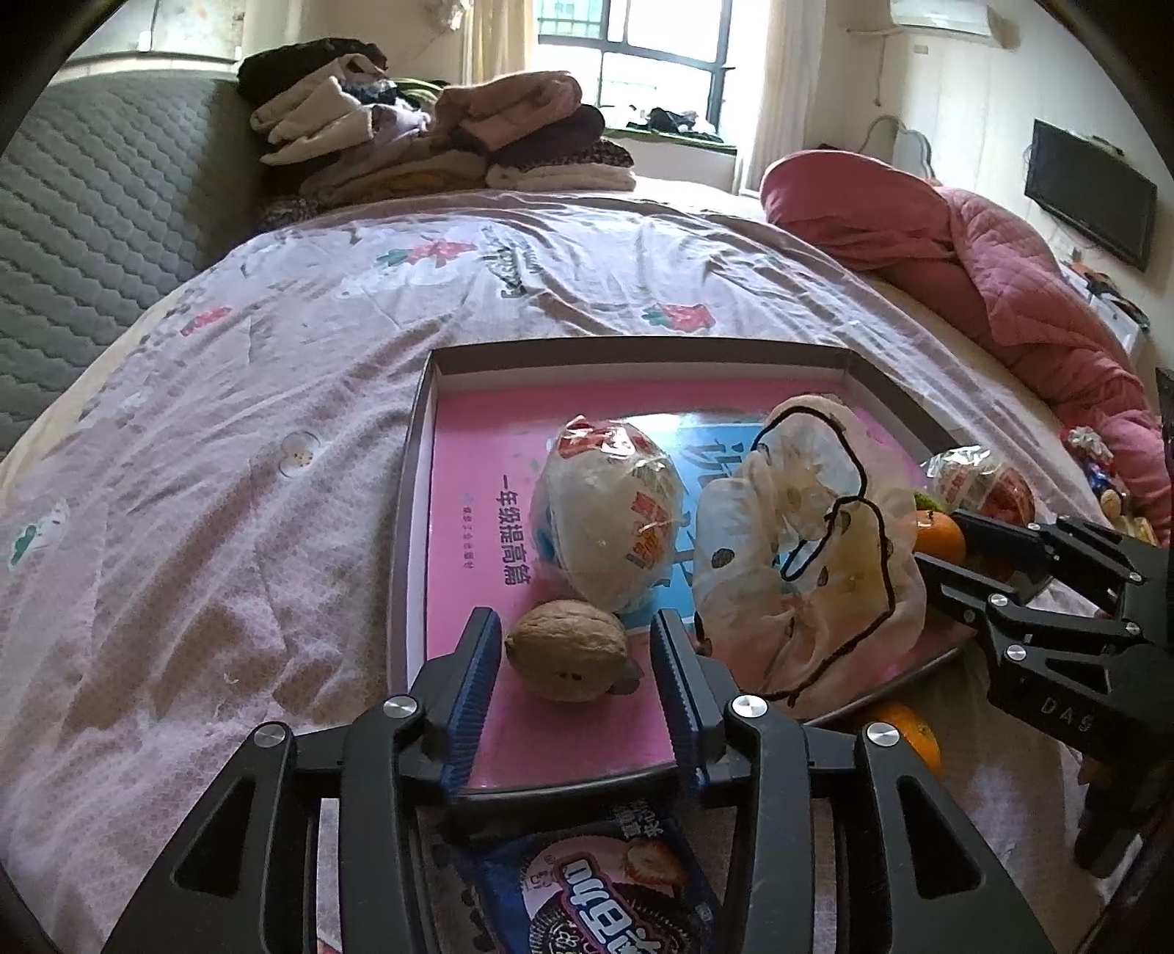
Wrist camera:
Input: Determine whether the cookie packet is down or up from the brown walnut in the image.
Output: Down
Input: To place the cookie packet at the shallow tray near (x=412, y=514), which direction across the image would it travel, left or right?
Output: Left
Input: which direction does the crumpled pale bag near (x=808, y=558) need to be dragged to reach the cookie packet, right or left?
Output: Left
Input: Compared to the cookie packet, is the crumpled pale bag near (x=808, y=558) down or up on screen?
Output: Up
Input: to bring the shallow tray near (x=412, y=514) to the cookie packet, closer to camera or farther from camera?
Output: Closer
